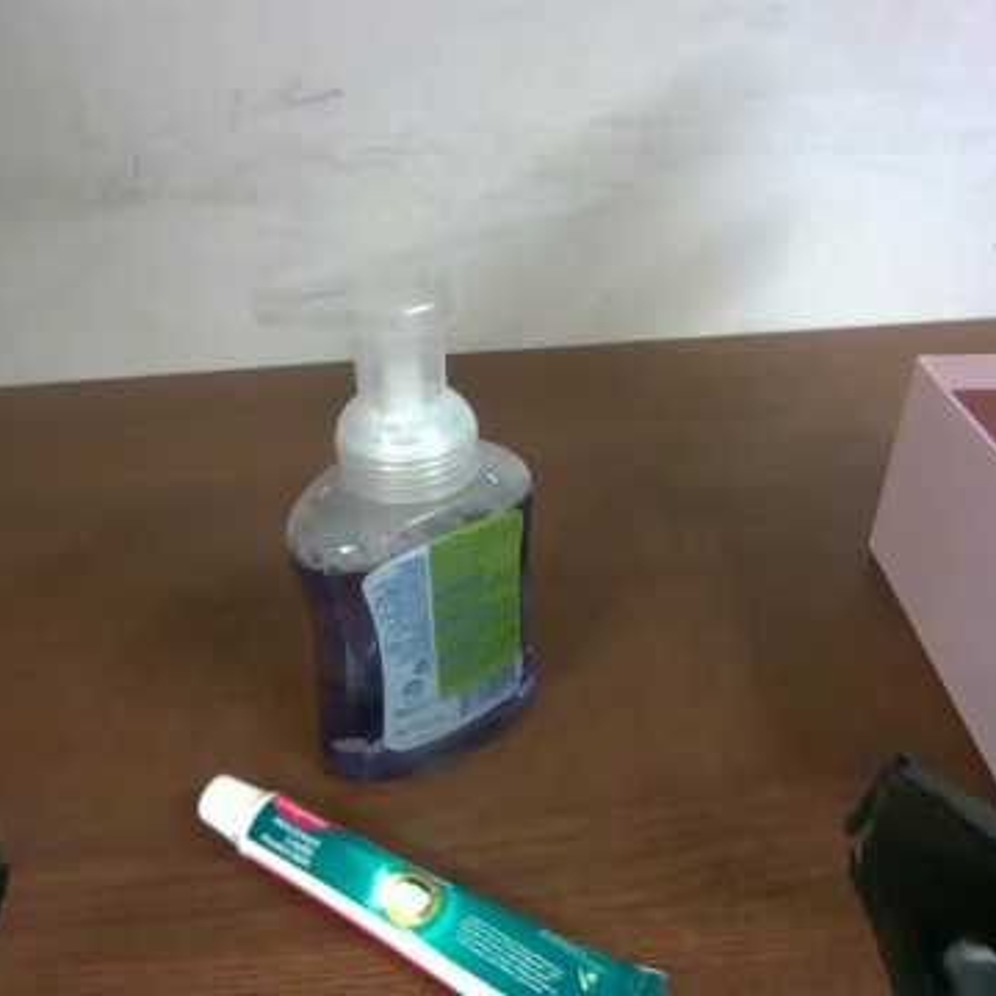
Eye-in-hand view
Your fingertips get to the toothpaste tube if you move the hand 3.4 cm to the left, 13.8 cm down and 11.8 cm forward.
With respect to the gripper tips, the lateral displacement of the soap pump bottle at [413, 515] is 0.6 cm to the left.
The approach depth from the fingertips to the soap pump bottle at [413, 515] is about 15.7 cm.
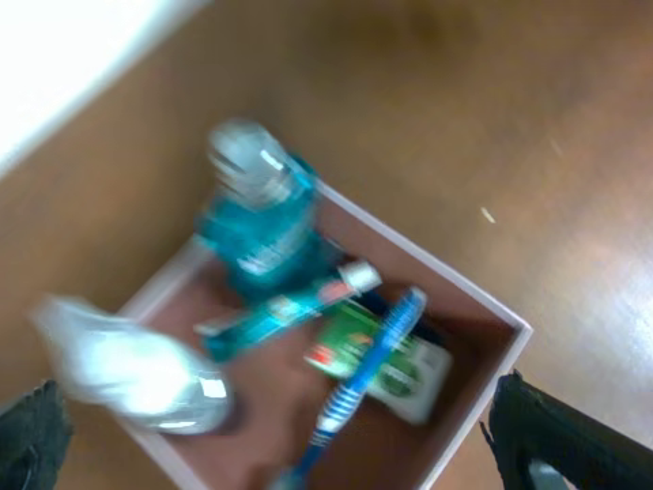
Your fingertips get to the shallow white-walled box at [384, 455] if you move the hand 7.4 cm to the right, 20.1 cm down and 14.6 cm forward.
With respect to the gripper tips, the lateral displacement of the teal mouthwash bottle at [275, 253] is 0.4 cm to the left.
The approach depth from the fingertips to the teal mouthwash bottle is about 18.6 cm.
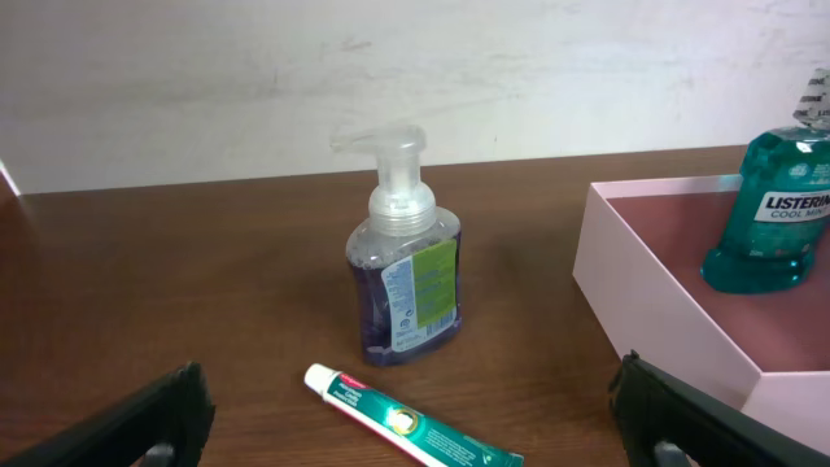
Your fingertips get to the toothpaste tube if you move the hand 0.8 cm to the right, 14.0 cm down and 9.3 cm forward.
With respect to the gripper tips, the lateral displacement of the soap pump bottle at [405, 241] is 0.6 cm to the left.
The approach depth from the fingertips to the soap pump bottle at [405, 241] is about 15.7 cm.
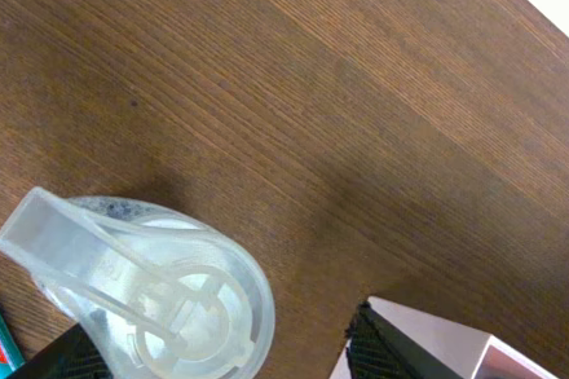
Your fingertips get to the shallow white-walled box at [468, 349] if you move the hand 10.9 cm to the right, 8.2 cm down and 6.9 cm forward.
